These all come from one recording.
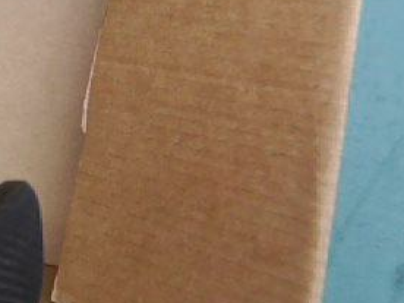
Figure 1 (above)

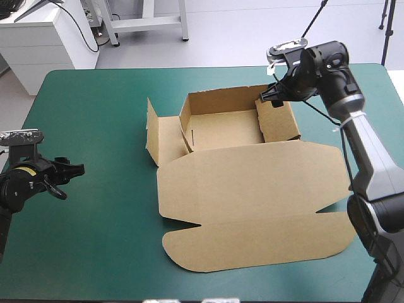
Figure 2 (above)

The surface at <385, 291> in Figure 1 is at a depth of 12.8 inches.
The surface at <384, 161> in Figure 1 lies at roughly 12.8 inches from the camera.
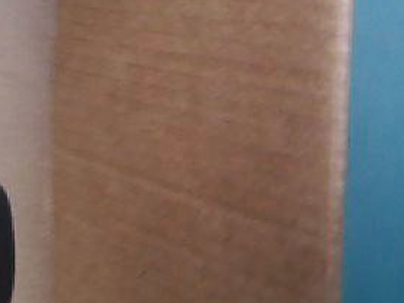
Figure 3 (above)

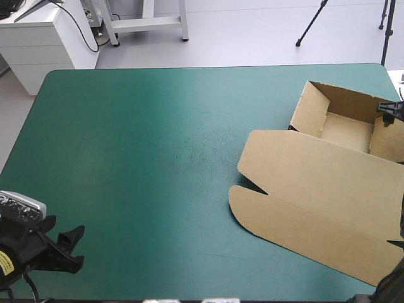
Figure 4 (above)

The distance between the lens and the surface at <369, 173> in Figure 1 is 12.8 inches.
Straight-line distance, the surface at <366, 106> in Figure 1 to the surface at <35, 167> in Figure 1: 5.8 inches.
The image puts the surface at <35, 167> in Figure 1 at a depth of 12.3 inches.
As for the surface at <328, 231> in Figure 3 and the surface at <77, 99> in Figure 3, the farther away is the surface at <77, 99> in Figure 3.
